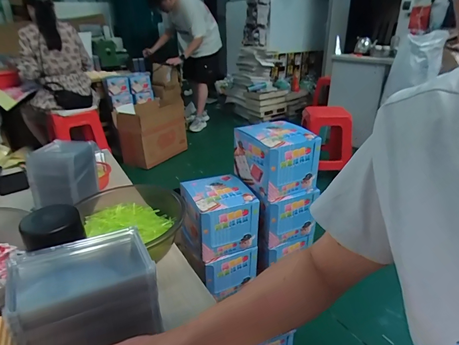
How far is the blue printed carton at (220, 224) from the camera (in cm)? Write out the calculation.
Endpoints: (212, 176), (211, 261)
Real span ~ 21.1 cm
Apparent span = sqrt((212 - 211)**2 + (261 - 176)**2) = 85 px
Focal length ~ 310 px
Distance = focal length * real span / apparent span = 310 * 21.1 / 85 = 77.0 cm
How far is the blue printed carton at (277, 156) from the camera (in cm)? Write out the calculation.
Endpoints: (233, 161), (319, 161)
Real span ~ 21.3 cm
Apparent span = 319 - 233 = 86 px
Distance = focal length * real span / apparent span = 310 * 21.3 / 86 = 76.8 cm
